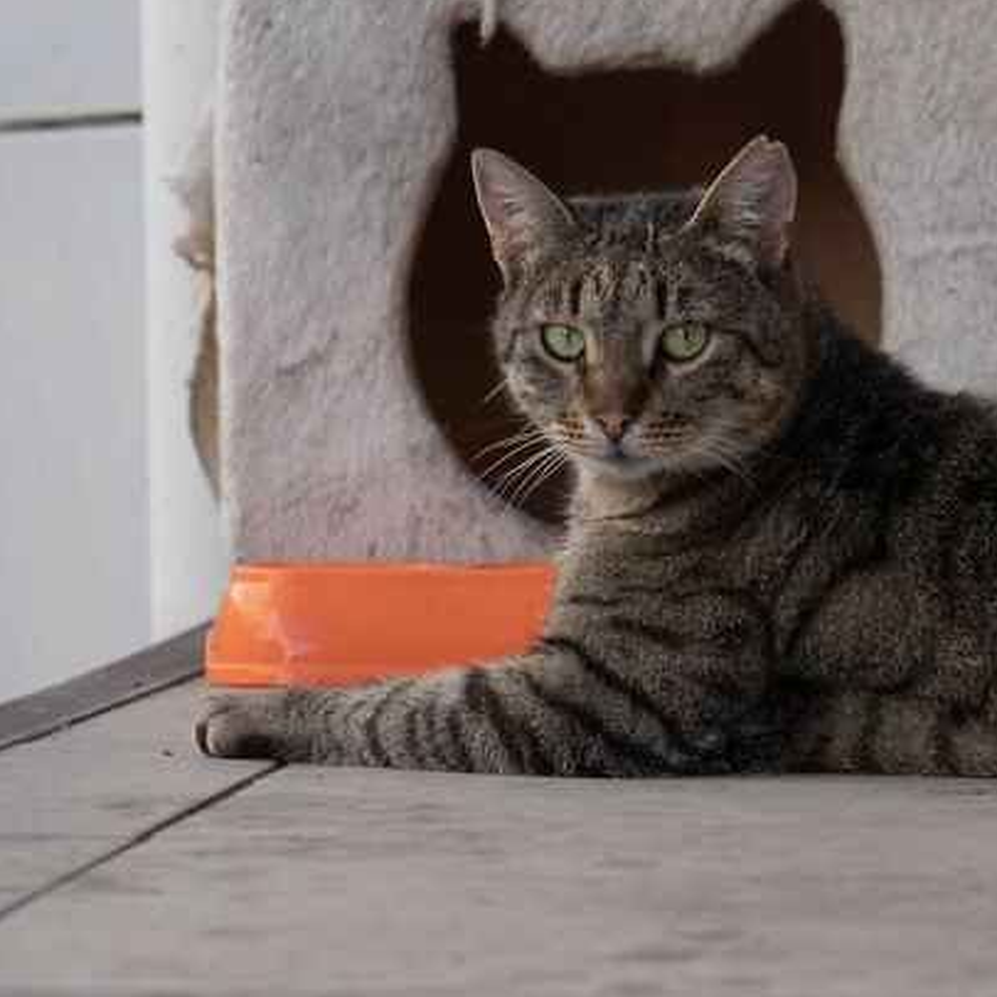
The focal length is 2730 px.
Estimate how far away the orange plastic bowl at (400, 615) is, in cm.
228.3
